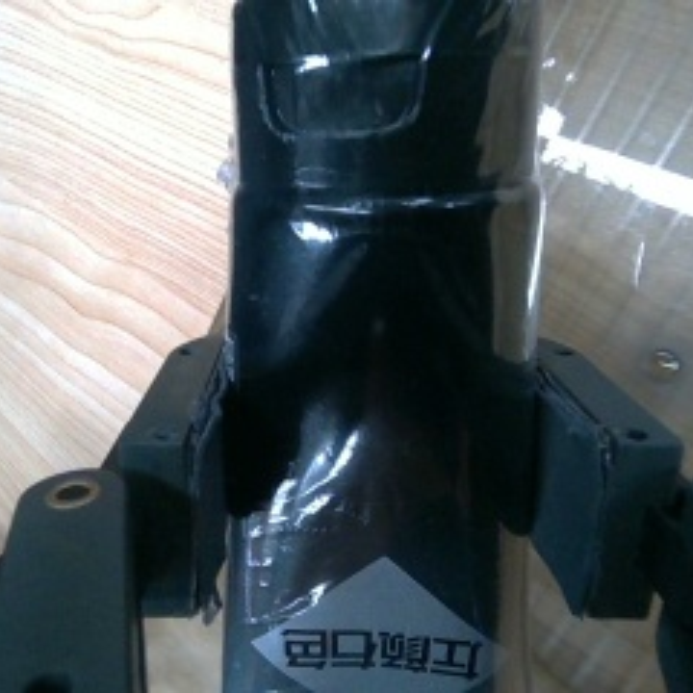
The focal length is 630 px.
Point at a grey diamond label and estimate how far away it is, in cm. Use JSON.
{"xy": [379, 639], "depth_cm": 7.6}
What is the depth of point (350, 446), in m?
0.075
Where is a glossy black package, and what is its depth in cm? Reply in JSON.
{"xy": [388, 206], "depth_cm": 7.0}
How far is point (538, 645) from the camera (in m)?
0.175
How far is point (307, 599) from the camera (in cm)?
7.6
